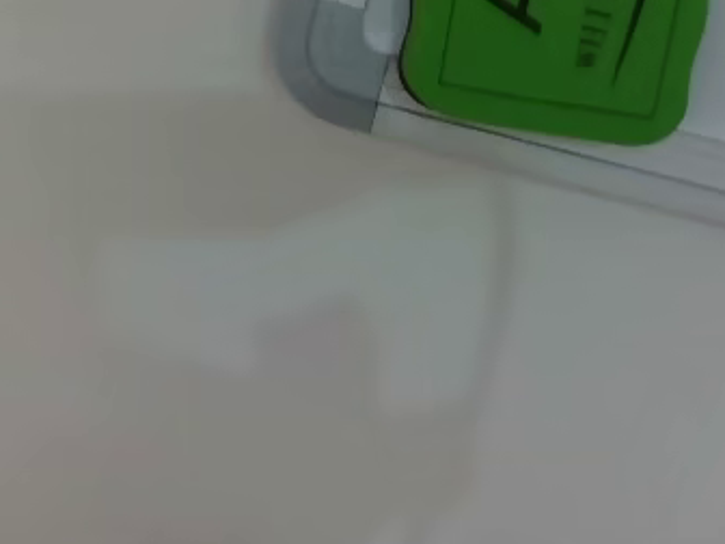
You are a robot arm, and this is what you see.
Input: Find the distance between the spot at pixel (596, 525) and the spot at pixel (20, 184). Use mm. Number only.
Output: 154
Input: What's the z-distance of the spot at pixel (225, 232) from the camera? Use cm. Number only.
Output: 29.3
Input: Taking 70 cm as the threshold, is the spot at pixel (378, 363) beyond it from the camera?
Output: No
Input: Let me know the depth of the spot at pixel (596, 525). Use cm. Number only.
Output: 31.3
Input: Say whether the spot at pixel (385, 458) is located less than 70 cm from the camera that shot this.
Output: Yes
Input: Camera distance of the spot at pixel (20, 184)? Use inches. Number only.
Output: 11.3
